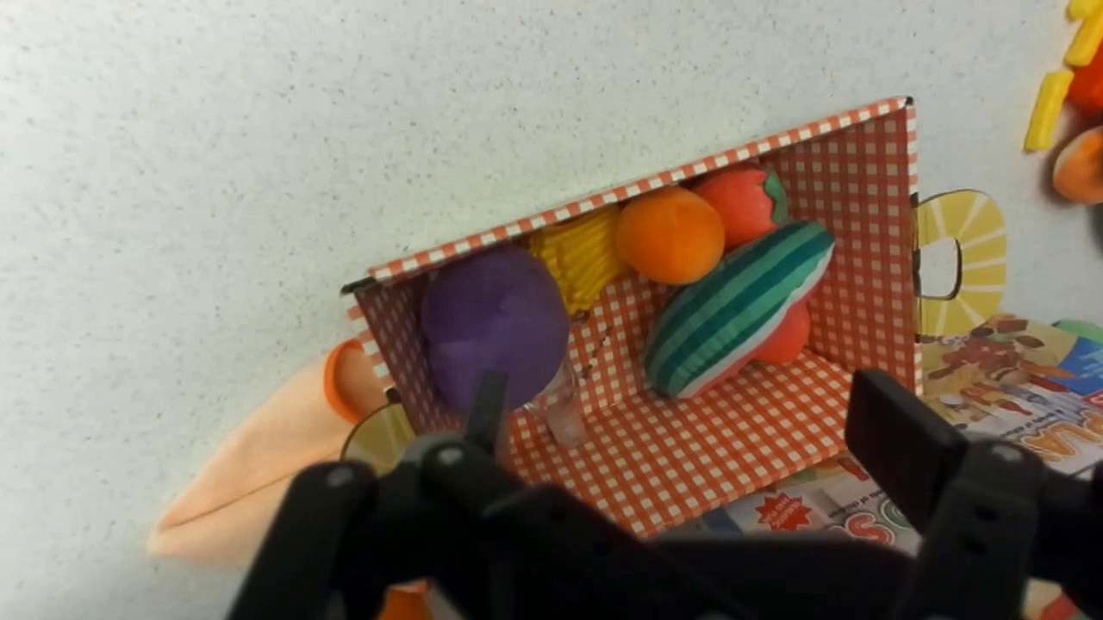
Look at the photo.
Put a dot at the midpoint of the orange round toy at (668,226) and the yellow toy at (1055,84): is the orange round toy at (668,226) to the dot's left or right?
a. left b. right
a. left
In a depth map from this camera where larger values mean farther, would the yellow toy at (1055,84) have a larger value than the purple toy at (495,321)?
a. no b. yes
b. yes
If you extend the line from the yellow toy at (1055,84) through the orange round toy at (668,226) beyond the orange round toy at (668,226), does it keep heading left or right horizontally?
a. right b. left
b. left
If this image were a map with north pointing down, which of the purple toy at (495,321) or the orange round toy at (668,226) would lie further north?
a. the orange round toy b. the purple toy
b. the purple toy
